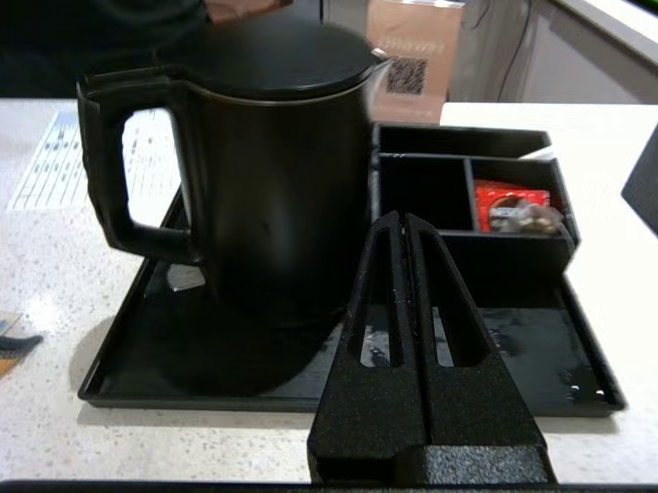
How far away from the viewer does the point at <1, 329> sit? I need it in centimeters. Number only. 35.0
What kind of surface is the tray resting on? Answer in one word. Countertop
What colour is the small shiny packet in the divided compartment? The small packet is mostly red.
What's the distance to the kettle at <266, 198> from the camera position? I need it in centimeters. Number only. 27.8
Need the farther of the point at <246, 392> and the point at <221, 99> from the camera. point at <246, 392>
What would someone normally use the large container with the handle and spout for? Heating and pouring water
